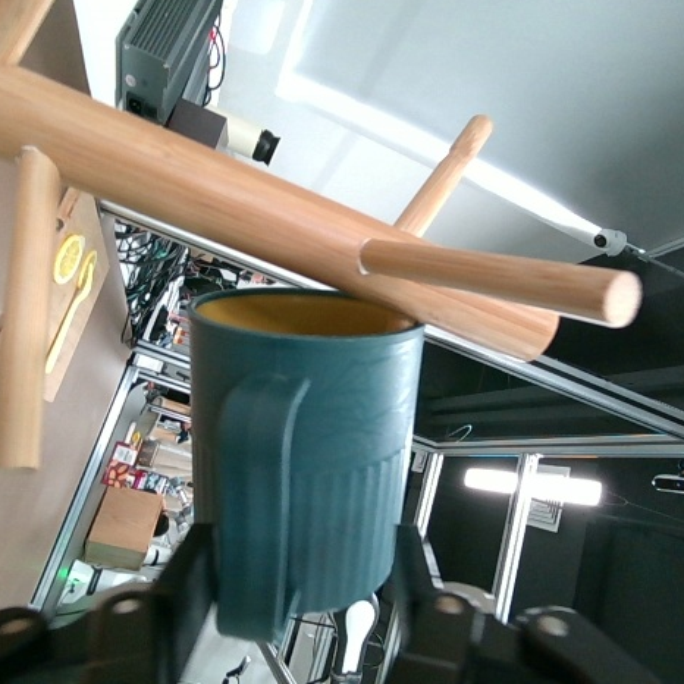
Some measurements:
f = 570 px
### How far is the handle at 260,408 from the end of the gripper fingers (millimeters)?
55 millimeters.

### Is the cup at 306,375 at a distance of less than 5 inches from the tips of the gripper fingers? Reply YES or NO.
YES.

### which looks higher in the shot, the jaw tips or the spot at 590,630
The jaw tips.

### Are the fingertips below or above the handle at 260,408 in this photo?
Below.

